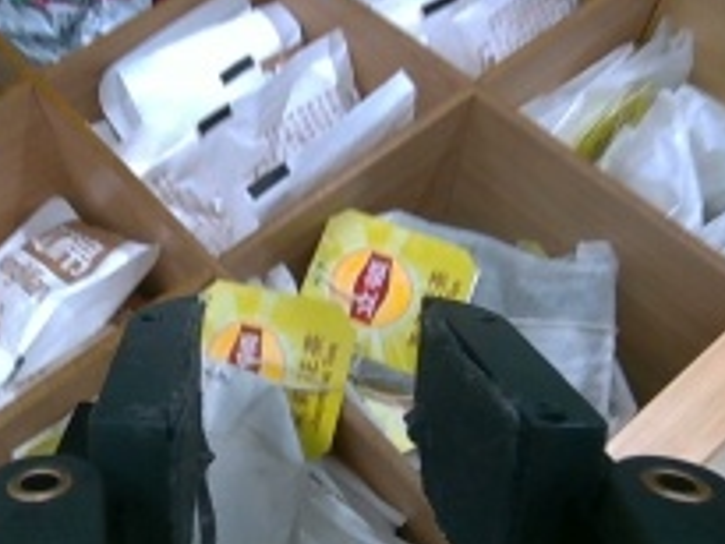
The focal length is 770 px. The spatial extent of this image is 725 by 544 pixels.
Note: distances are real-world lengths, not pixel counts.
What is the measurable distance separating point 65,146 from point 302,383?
0.090 metres

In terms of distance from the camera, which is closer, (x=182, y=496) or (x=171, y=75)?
(x=182, y=496)

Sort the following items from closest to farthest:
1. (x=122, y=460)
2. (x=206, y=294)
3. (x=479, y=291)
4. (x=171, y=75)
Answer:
(x=122, y=460), (x=206, y=294), (x=479, y=291), (x=171, y=75)

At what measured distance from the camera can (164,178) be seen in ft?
0.578

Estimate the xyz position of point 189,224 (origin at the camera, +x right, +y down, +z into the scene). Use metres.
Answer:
(-0.038, -0.010, 0.165)

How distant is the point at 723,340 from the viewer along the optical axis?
5.58 inches

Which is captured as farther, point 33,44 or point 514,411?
point 33,44

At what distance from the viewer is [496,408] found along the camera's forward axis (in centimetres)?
7.5

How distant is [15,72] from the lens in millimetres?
170

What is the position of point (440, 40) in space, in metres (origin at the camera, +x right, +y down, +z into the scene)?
(0.018, -0.057, 0.197)

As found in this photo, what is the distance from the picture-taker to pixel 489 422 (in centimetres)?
7.6

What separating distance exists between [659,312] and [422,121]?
0.061 meters

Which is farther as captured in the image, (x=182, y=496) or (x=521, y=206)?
(x=521, y=206)

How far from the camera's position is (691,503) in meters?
0.066

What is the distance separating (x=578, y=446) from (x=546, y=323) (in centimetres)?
8.8

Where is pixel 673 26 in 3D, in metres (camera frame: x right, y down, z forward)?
(0.076, -0.061, 0.207)

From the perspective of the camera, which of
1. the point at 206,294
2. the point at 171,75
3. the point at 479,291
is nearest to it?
the point at 206,294

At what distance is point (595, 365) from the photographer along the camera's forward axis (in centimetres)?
15.6

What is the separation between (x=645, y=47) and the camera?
0.200 meters

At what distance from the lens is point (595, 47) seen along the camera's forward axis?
0.647ft

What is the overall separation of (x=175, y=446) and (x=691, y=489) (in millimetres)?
45

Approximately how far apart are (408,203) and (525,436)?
4.45 inches

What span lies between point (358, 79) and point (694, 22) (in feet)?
0.272
